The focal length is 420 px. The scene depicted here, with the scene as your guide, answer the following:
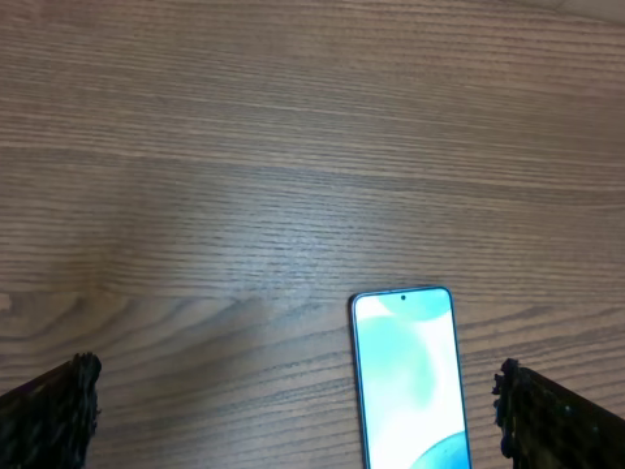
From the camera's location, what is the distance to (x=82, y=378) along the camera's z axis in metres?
0.091

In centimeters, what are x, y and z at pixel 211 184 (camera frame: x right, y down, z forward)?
(-6.7, -3.3, 27.9)

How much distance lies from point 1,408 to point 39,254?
0.697 feet

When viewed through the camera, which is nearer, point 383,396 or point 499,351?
point 383,396

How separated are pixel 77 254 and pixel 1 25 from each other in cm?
15.3

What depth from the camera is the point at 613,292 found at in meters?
0.350

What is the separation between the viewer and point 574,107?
1.196 ft

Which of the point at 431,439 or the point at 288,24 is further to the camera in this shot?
the point at 288,24

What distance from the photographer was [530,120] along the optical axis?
0.351 meters

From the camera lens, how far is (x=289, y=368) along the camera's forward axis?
0.908ft

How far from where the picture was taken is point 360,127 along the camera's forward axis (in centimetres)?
31.2

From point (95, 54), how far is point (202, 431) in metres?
0.251

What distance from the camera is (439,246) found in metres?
0.315

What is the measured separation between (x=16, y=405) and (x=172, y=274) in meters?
0.199

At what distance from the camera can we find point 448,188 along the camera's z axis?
323 millimetres

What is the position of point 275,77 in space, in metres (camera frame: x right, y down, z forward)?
(-0.026, -0.112, 0.300)

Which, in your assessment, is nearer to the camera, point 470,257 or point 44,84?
point 44,84

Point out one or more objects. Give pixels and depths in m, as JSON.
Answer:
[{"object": "phone", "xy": [406, 378], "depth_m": 0.287}]
